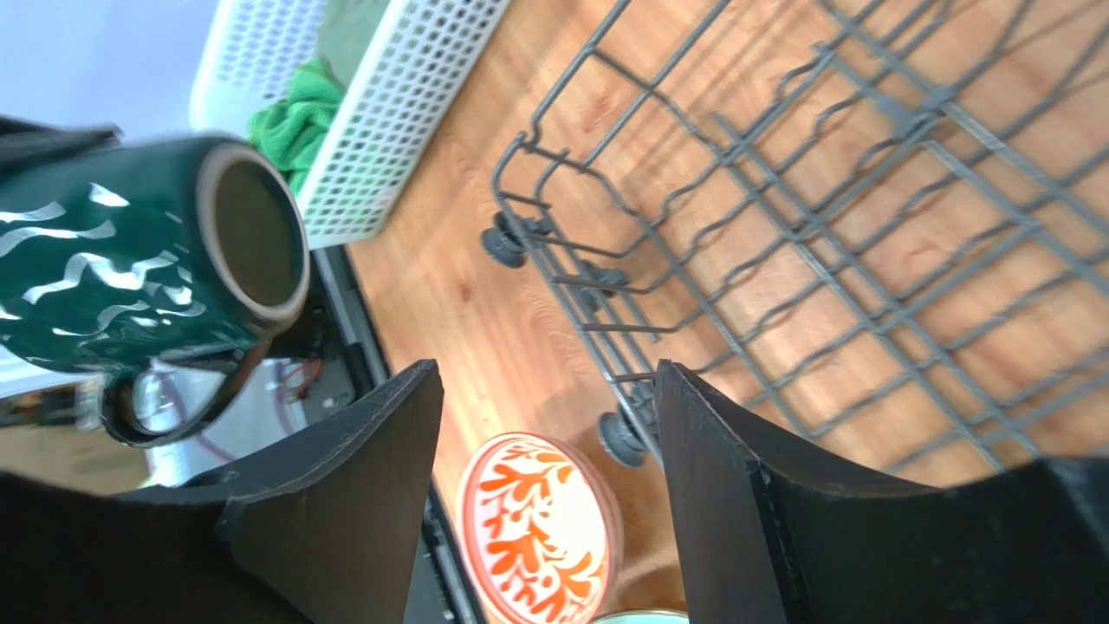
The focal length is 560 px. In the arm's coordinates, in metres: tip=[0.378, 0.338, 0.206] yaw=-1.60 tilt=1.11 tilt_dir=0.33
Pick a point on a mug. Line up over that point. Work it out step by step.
Mug: at (156, 239)
Where the gripper would land: (749, 370)
Offset right in the image ≈ -0.128 m
Offset up in the image ≈ 0.046 m
Image right, in the arm's axes = (cos(yaw), sin(yaw)) = (cos(-1.60), sin(-1.60)) = (-0.029, -1.000)
Image up, in the arm's axes = (-sin(yaw), cos(yaw)) = (1.000, -0.029)
Move = offset right × image right + offset up × image up = -0.128 × (-0.029, -1.000) + 0.046 × (1.000, -0.029) = (0.050, 0.127) m
Target = tip + move = (0.378, 0.338) + (0.050, 0.127) = (0.428, 0.465) m
Distance to move = √(0.050² + 0.127²) = 0.136 m
Lined up before moving (within 0.02 m)? 0.136 ≥ 0.02, so no
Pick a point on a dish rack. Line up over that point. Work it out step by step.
Dish rack: at (872, 146)
Where the gripper would land: (749, 370)
Offset right in the image ≈ 0.065 m
Offset up in the image ≈ 0.106 m
Image right, in the arm's axes = (cos(yaw), sin(yaw)) = (cos(-1.60), sin(-1.60)) = (-0.029, -1.000)
Image up, in the arm's axes = (-sin(yaw), cos(yaw)) = (1.000, -0.029)
Move = offset right × image right + offset up × image up = 0.065 × (-0.029, -1.000) + 0.106 × (1.000, -0.029) = (0.104, -0.068) m
Target = tip + move = (0.378, 0.338) + (0.104, -0.068) = (0.482, 0.270) m
Distance to move = √(0.104² + (-0.068)²) = 0.124 m
Lined up before moving (within 0.02 m)? 0.124 ≥ 0.02, so no
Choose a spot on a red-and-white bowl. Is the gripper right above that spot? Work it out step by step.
Red-and-white bowl: at (537, 518)
Where the gripper would land: (749, 370)
Offset right in the image ≈ -0.140 m
Offset up in the image ≈ -0.096 m
Image right, in the arm's axes = (cos(yaw), sin(yaw)) = (cos(-1.60), sin(-1.60)) = (-0.029, -1.000)
Image up, in the arm's axes = (-sin(yaw), cos(yaw)) = (1.000, -0.029)
Move = offset right × image right + offset up × image up = -0.140 × (-0.029, -1.000) + (-0.096) × (1.000, -0.029) = (-0.092, 0.143) m
Target = tip + move = (0.378, 0.338) + (-0.092, 0.143) = (0.286, 0.481) m
Distance to move = √((-0.092)² + 0.143²) = 0.170 m
Lined up (within 0.02 m)? 0.170 ≥ 0.02, so no
